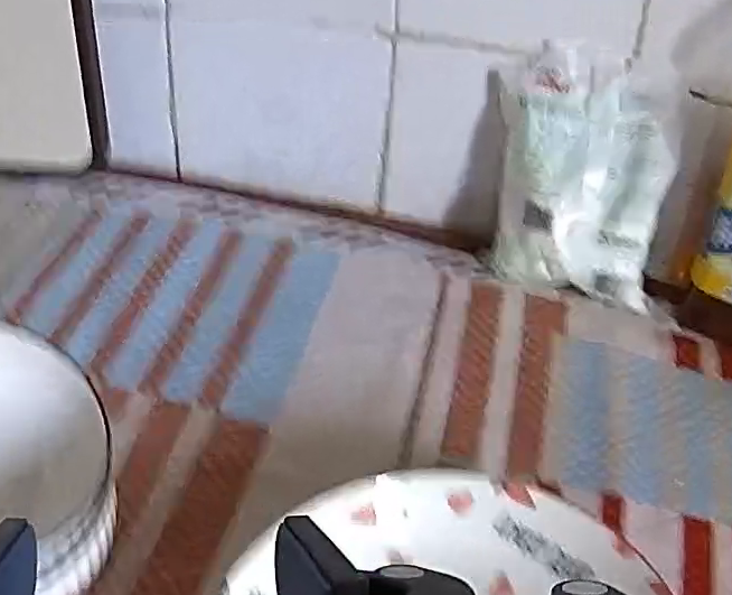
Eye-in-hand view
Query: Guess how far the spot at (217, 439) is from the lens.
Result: 40.8 centimeters.
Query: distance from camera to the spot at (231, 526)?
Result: 37.0 centimeters.
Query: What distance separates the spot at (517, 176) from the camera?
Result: 50.3 centimeters.
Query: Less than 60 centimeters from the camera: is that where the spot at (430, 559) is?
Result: Yes.
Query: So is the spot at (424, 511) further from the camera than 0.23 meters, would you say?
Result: Yes.
